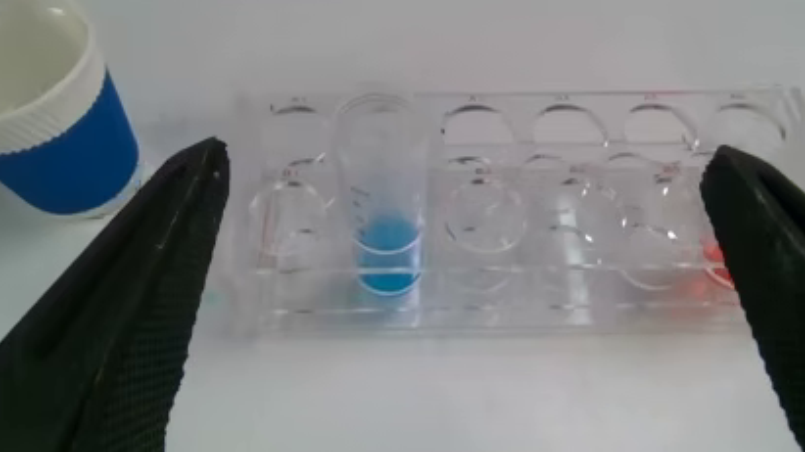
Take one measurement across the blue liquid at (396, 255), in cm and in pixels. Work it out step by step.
Physical span ~ 2.4 cm
Endpoints: (359, 255), (420, 255)
Apparent span = 420 - 359 = 61 px
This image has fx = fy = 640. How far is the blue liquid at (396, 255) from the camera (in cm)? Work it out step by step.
Distance = focal length * physical span / apparent span = 640 * 2.4 / 61 = 25.2 cm
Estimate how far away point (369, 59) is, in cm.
36.7
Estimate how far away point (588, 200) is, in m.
0.246
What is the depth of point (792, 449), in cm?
25.6
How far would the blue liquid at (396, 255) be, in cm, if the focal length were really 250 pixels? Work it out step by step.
Distance = focal length * physical span / apparent span = 250 * 2.4 / 61 = 9.8 cm
